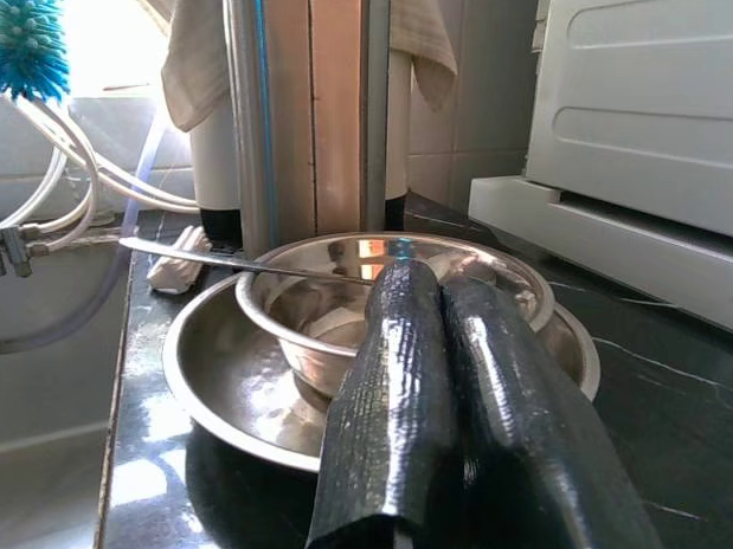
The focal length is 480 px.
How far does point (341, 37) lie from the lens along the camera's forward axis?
300 mm

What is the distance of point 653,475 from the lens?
195mm

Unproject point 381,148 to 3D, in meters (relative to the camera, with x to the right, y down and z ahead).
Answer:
(0.011, -0.091, 0.340)

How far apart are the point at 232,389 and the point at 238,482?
0.050m

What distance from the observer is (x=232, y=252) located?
408 mm

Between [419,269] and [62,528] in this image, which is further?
[62,528]

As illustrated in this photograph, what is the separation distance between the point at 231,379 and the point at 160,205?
11.24 inches

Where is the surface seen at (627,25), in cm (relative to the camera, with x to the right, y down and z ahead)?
(21.9, -20.9, 39.2)

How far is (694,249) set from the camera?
0.360 m

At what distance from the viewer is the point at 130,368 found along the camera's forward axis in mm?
250

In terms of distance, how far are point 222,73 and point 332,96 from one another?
12.6 centimetres

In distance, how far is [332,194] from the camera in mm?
338

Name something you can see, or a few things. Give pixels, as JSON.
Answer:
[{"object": "long steel utensil handle", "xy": [223, 260]}]

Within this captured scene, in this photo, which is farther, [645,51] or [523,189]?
[523,189]

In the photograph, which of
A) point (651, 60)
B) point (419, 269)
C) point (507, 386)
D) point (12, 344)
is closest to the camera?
point (507, 386)

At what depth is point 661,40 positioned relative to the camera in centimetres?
37.0

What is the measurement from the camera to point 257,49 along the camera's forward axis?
0.982 ft

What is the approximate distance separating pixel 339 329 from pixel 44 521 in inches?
15.47
